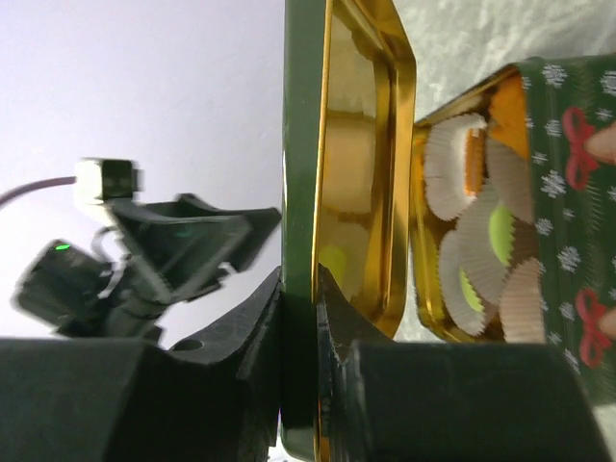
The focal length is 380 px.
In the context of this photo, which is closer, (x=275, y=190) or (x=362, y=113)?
(x=362, y=113)

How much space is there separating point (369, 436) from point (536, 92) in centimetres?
18.0

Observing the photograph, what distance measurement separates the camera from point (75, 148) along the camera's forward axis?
0.607 metres

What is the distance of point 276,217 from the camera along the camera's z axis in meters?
0.326

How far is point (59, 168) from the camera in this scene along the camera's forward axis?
615 millimetres

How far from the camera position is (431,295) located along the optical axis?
0.338 m

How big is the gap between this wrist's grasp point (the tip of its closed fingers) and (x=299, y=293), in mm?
40

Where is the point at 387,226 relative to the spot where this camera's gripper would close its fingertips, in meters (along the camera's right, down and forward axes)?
(0.049, -0.020, 0.079)

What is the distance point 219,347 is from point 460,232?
0.851 feet

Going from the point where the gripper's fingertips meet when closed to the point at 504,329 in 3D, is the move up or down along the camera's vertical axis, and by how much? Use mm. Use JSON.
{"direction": "down", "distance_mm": 48}

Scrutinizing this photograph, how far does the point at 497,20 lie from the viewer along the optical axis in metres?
0.257

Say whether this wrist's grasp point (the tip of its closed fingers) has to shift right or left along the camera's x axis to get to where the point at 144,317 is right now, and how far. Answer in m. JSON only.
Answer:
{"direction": "left", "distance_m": 0.151}

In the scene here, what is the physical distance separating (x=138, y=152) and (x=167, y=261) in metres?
0.401

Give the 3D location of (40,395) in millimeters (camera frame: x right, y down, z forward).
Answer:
(-23, 14, 31)

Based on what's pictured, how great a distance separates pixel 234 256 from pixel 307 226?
0.821ft

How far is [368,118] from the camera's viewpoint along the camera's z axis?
0.635 feet

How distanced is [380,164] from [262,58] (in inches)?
18.43

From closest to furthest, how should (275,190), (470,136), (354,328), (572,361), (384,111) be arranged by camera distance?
(354,328)
(572,361)
(384,111)
(470,136)
(275,190)

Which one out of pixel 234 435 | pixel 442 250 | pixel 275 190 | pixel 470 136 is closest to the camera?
pixel 234 435

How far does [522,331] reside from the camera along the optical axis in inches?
9.46

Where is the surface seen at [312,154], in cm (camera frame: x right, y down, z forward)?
(-0.1, -2.0, 10.4)

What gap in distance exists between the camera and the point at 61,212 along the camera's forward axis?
0.622 meters

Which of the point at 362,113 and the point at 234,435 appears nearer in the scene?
the point at 234,435

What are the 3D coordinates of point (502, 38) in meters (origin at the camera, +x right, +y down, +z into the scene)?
(0.127, -0.129, 0.254)

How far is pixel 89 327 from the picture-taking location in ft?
1.155

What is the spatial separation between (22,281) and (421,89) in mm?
417
